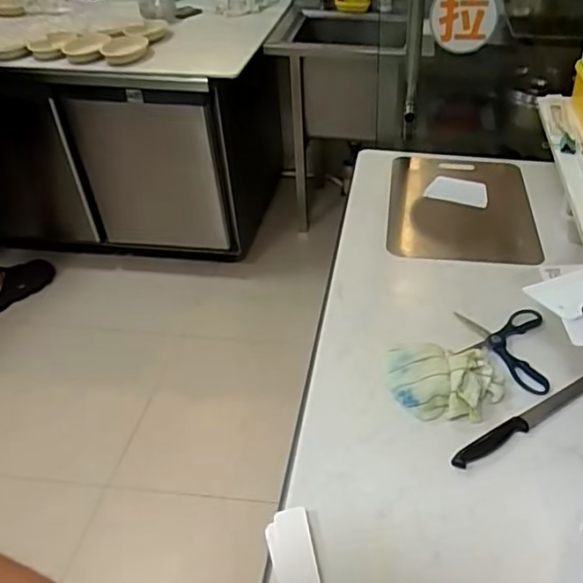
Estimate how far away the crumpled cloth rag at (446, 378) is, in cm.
84.4
